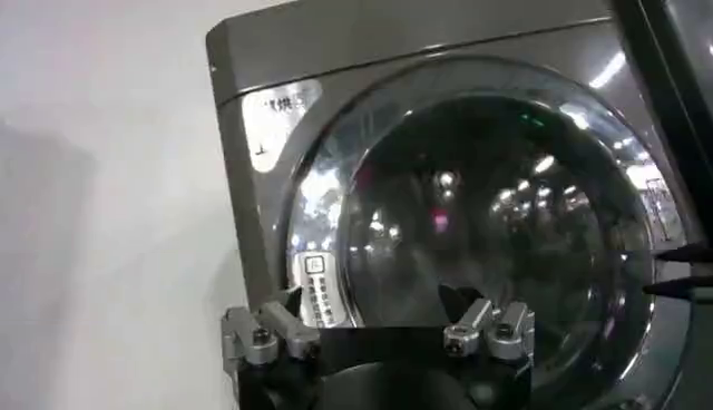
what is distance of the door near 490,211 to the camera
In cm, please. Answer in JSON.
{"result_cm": 57}
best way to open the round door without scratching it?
Pull gently by the rim
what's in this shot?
A wrist camera view of a grey front-loading washing machine with its round glass door shut, next to a plain white surface, with gripper parts at the bottom edge.
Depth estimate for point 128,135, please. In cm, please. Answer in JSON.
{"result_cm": 129}
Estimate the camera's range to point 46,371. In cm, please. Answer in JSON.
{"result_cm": 114}
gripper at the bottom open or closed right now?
It looks open, with a wide gap between the two fingers.
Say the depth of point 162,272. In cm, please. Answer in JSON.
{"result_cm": 120}
